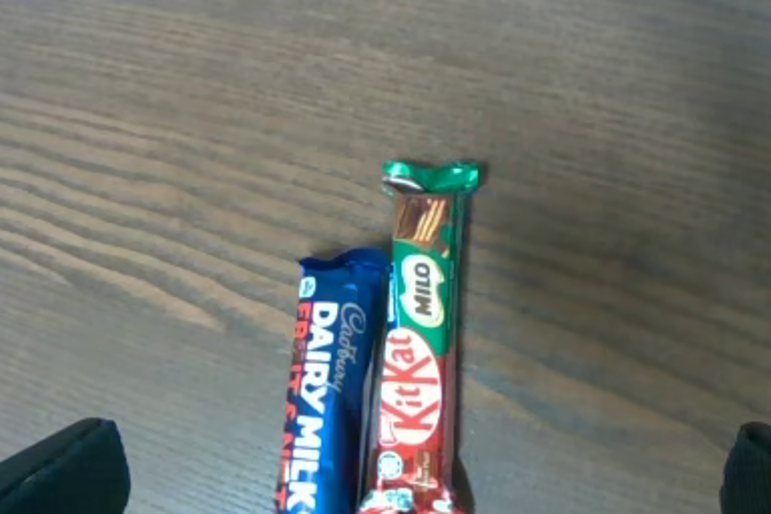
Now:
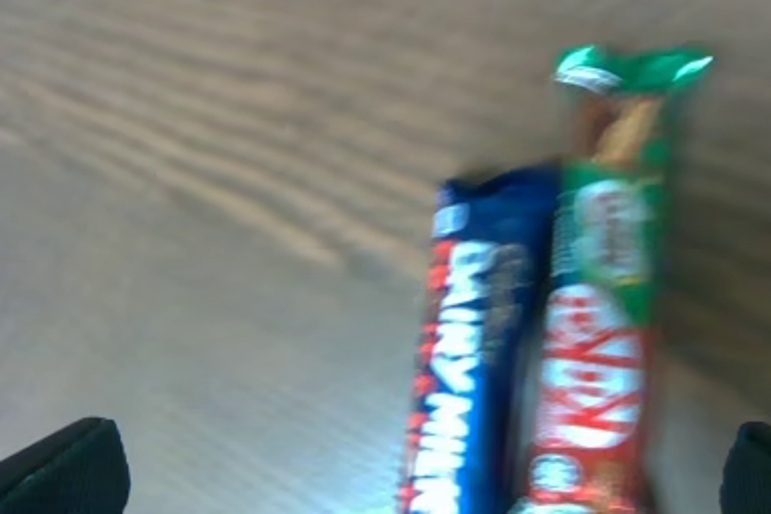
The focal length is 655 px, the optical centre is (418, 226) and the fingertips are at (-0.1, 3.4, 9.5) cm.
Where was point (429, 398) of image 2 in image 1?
[298, 419]
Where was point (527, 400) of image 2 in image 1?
[372, 415]
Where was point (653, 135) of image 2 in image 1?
[447, 223]
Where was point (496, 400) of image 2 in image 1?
[346, 417]
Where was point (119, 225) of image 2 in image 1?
[19, 303]
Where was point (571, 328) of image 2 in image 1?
[398, 359]
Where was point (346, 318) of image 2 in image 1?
[226, 368]
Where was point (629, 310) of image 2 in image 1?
[436, 344]
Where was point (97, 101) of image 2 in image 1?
out of view
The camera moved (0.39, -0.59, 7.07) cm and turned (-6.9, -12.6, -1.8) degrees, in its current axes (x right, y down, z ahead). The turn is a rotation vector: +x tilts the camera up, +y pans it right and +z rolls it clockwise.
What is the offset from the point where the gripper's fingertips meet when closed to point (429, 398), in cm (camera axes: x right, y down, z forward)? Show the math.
Match in image 1: (298, 419)
Lens distortion: small
Corrected for the turn = (298, 419) rotated by (6.9, 12.6, 1.8) degrees = (440, 332)
Disparity in y = 332 - 398 = -66 px
Pixels from centre = 332 - 226 = 106 px
Depth = (focal length · move down - pixels from centre · move ahead) / disparity = (655 · (-0.59) - 106 · 7.07) / (-66) = (-386.45 - 749.42) / (-66) = -1135.87 / (-66) = 17.2 cm
Right of the camera = (x - centre x) · depth / focal length = (429 - 418) · 17.2 / 655 = 0.3 cm
Down from the camera = (y - centre y) · depth / focal length = (398 - 226) · 17.2 / 655 = 4.5 cm
Offset = (right, down, depth) - fingertips = (0.3, 4.5, 17.2) - (-0.1, 3.4, 9.5) = (0.4, 1.1, 7.7) cm
Would the fingertips close on that exact spot? no
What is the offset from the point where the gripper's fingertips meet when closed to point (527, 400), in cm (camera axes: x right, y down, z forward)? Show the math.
Match in image 1: (372, 415)
Lens distortion: small
Corrected for the turn = (372, 415) rotated by (6.9, 12.6, 1.8) degrees = (512, 334)
Disparity in y = 334 - 400 = -66 px
Pixels from centre = 334 - 226 = 108 px
Depth = (focal length · move down - pixels from centre · move ahead) / disparity = (655 · (-0.59) - 108 · 7.07) / (-66) = (-386.45 - 763.56) / (-66) = -1150.01 / (-66) = 17.4 cm
Right of the camera = (x - centre x) · depth / focal length = (527 - 418) · 17.4 / 655 = 2.9 cm
Down from the camera = (y - centre y) · depth / focal length = (400 - 226) · 17.4 / 655 = 4.6 cm
Offset = (right, down, depth) - fingertips = (2.9, 4.6, 17.4) - (-0.1, 3.4, 9.5) = (3.0, 1.2, 7.9) cm
Would the fingertips close on that exact spot? no
